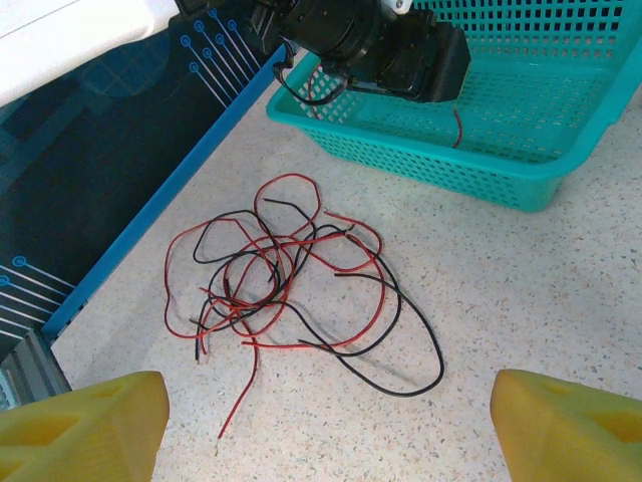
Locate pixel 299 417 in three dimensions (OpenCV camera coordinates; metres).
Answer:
(-0.022, 0.161, 0.367)

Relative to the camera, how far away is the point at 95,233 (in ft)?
2.198

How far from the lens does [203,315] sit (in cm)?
49.1

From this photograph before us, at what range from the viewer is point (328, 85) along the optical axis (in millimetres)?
517

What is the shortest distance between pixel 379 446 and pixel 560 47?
1.484ft

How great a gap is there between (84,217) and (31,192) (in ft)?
0.274

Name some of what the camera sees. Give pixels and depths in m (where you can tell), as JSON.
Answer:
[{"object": "teal basket", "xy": [482, 176]}, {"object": "tabletop", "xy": [522, 301], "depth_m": 0.334}, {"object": "cables", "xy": [291, 291]}]

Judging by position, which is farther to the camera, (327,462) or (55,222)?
(55,222)

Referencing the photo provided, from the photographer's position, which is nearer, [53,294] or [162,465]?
[162,465]

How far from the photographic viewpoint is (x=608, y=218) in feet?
1.109

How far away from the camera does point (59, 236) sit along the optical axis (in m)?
0.631

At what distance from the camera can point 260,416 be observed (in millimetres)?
385

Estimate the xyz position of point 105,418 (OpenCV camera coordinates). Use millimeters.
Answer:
(-39, 31, 71)

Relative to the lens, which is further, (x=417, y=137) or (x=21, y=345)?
(x=21, y=345)

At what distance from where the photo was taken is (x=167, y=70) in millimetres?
662

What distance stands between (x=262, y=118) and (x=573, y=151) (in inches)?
20.00

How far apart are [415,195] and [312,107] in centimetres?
18.0

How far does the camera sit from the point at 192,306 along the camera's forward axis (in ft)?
1.665
